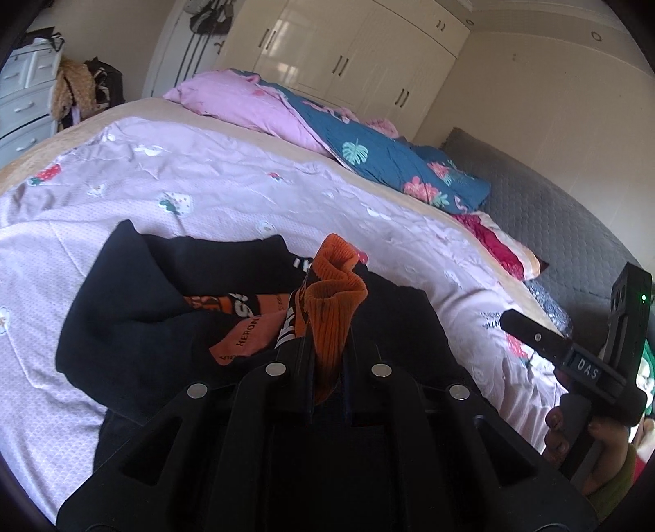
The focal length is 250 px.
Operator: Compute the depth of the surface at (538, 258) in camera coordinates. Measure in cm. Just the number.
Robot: 108.5
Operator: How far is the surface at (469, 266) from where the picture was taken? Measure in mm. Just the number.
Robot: 675
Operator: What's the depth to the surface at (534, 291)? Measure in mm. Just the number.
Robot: 929
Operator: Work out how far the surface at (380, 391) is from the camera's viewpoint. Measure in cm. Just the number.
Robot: 6.9
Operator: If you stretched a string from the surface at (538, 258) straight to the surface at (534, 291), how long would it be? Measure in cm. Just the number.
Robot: 30.5
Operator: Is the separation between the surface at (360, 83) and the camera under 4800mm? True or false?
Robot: true
